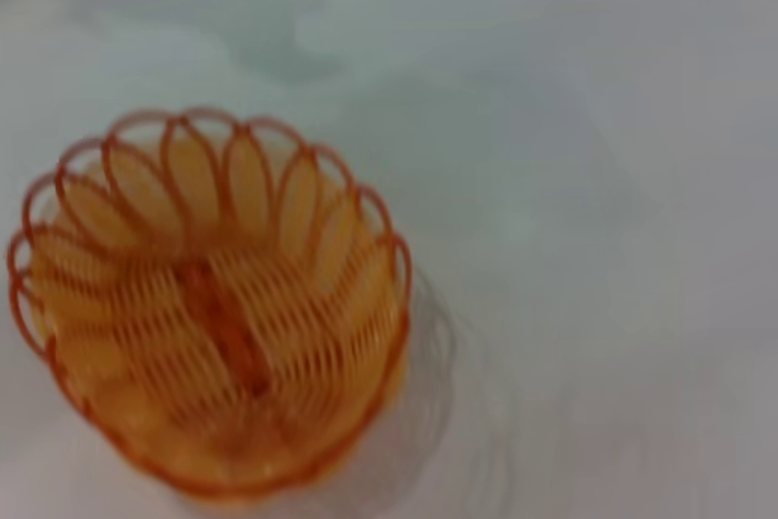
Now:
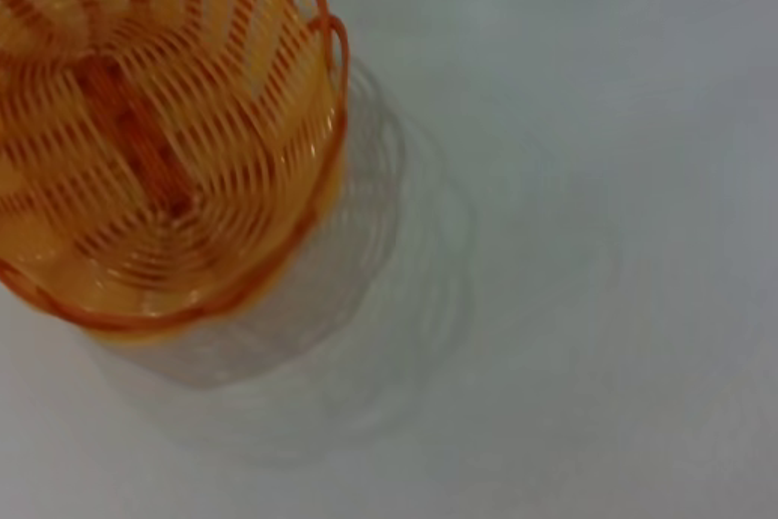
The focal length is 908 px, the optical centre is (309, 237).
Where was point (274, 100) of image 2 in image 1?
[343, 299]
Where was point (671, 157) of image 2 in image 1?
[689, 357]
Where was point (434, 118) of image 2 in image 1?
[478, 316]
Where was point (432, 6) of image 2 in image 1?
[475, 221]
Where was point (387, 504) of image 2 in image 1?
out of view
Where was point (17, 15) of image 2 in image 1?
[126, 222]
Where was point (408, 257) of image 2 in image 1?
[459, 439]
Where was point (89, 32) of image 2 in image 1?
[184, 237]
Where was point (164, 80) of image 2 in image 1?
[248, 278]
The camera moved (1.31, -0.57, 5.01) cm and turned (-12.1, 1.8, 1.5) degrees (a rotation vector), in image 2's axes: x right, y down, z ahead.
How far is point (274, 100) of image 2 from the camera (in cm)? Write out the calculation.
Match in image 1: (343, 299)
Lens distortion: small
Corrected for the turn = (343, 299) rotated by (12.1, -1.8, -1.5) degrees = (314, 106)
Parallax in x = 314 - 274 = 40 px
Pixels from centre = 314 - 309 = 5 px
Depth = (focal length * move right - pixels from centre * move ahead) / parallax = (908 * 1.31 - 5 * 5.01) / 40 = (1189.48 - 25.05) / 40 = 1164.43 / 40 = 29.1 cm
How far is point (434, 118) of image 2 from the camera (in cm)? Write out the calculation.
Match in image 1: (478, 316)
Lens distortion: small
Corrected for the turn = (478, 316) rotated by (12.1, -1.8, -1.5) degrees = (449, 119)
Parallax in x = 449 - 434 = 15 px
Pixels from centre = 449 - 309 = 140 px
Depth = (focal length * move right - pixels from centre * move ahead) / parallax = (908 * 1.31 - 140 * 5.01) / 15 = (1189.48 - 701.4) / 15 = 488.08 / 15 = 32.5 cm
